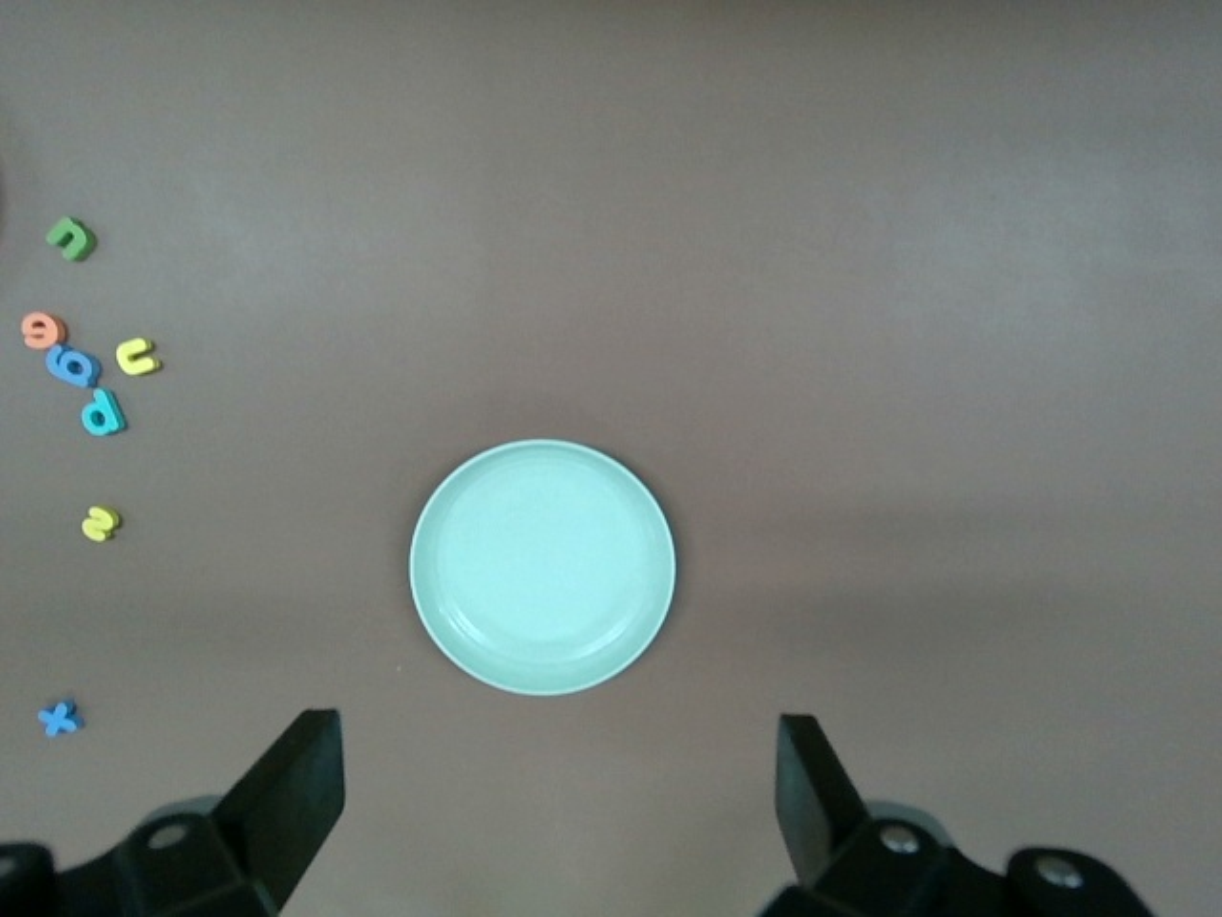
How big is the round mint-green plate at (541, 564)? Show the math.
Physical size: about 19.8 cm
Edges: (425, 508), (659, 625)
Size in pixels = sqrt((659 - 425)^2 + (625 - 508)^2) = 262 px
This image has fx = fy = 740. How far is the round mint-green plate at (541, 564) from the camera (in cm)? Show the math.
Distance from the camera = focal length * physical size / size in pixels = 740 * 19.8 / 262 = 55.9 cm
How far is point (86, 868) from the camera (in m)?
0.104
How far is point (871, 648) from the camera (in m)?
0.597
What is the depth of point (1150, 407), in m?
0.571
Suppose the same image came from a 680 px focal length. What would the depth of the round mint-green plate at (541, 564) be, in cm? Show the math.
Distance from the camera = focal length * physical size / size in pixels = 680 * 19.8 / 262 = 51.4 cm
